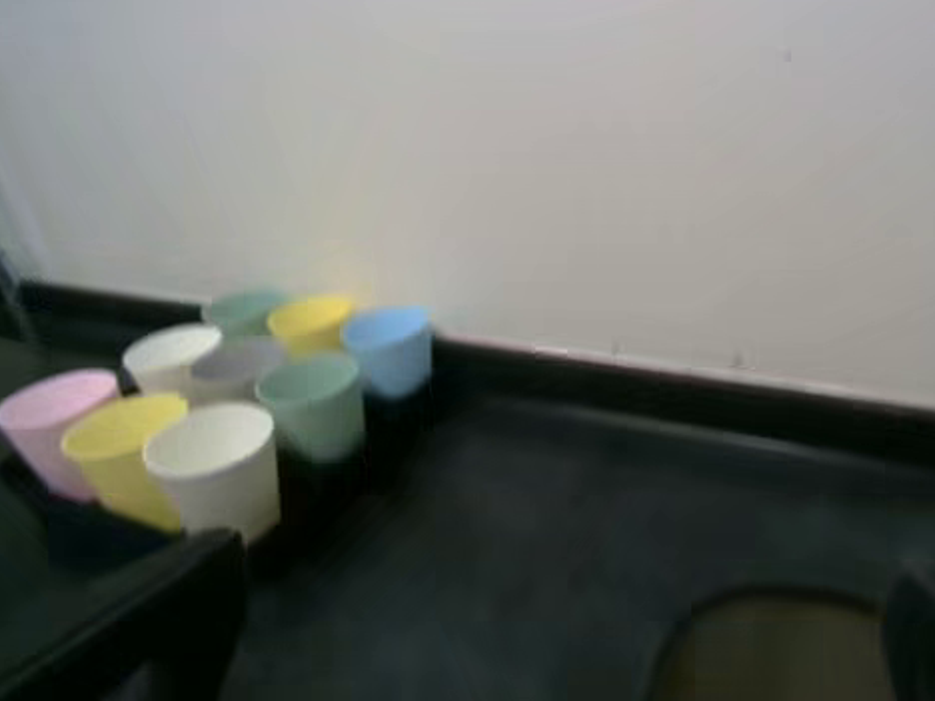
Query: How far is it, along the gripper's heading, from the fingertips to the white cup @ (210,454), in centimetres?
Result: About 27.4 cm
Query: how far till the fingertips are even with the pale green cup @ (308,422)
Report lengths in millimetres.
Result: About 306 mm
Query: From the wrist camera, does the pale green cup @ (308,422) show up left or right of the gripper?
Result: Left
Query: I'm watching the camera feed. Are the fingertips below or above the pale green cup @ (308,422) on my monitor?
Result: Below
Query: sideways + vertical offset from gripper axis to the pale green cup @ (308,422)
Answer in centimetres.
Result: 18.8 cm to the left, 19.2 cm down
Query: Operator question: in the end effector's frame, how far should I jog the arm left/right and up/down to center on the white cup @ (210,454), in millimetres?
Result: 243 mm to the left, 197 mm down
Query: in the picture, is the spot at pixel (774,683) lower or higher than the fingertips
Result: Lower
